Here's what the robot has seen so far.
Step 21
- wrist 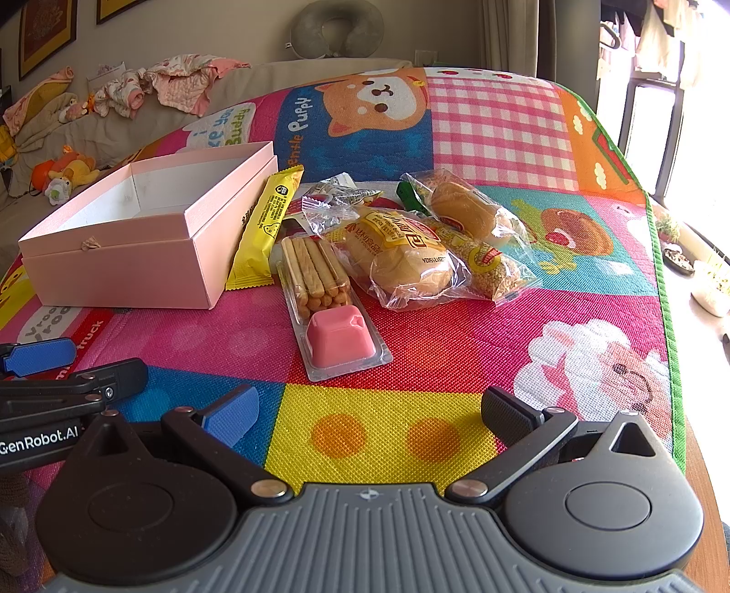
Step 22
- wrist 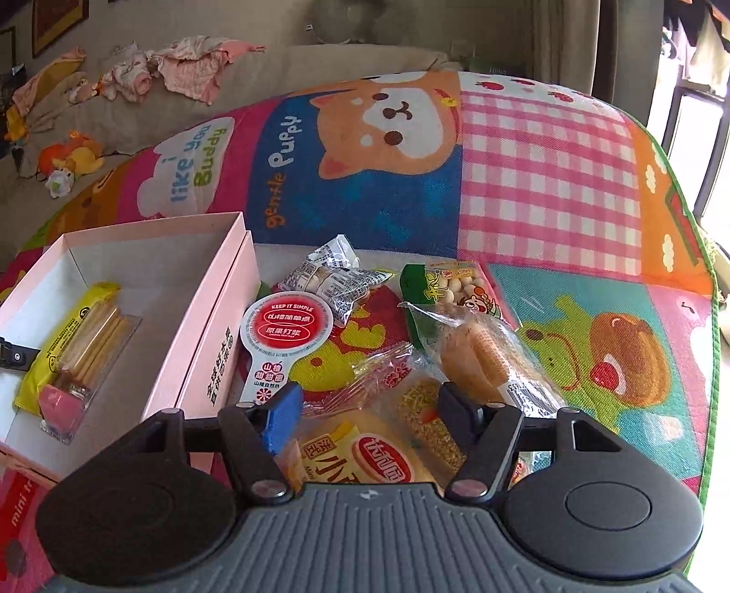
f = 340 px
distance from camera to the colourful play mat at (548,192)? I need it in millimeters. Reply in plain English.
From the viewpoint of this photo, the colourful play mat at (548,192) is 268 millimetres away.

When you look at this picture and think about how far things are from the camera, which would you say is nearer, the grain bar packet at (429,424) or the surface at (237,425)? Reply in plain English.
Of the grain bar packet at (429,424) and the surface at (237,425), the one in front from the camera's view is the surface at (237,425).

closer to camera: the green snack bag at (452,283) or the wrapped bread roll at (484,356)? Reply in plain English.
When the green snack bag at (452,283) and the wrapped bread roll at (484,356) are compared by distance to the camera, the closer is the wrapped bread roll.

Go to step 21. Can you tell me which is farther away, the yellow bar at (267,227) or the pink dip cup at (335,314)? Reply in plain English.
Given the yellow bar at (267,227) and the pink dip cup at (335,314), the farther one from the lens is the yellow bar.

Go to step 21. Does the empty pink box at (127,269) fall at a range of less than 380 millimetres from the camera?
yes

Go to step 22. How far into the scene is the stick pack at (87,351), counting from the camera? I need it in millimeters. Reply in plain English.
The z-distance from the camera to the stick pack at (87,351) is 176 millimetres.

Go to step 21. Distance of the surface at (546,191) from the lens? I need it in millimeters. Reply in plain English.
The camera is separated from the surface at (546,191) by 362 millimetres.

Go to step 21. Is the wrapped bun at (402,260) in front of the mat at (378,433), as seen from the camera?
no

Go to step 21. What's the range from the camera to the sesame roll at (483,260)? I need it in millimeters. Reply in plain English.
The depth of the sesame roll at (483,260) is 215 millimetres.

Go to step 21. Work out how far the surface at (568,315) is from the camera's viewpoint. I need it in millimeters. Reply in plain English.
The surface at (568,315) has a depth from the camera of 204 millimetres.

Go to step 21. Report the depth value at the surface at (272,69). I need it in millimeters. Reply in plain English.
The camera sees the surface at (272,69) at a depth of 876 millimetres.

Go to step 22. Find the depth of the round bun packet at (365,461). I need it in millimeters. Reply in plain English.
Relative to the camera, the round bun packet at (365,461) sits at a depth of 127 millimetres.

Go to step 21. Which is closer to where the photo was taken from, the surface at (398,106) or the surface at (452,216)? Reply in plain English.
Between the surface at (398,106) and the surface at (452,216), the one more in the foreground is the surface at (452,216).

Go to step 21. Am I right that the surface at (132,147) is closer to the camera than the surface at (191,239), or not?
no

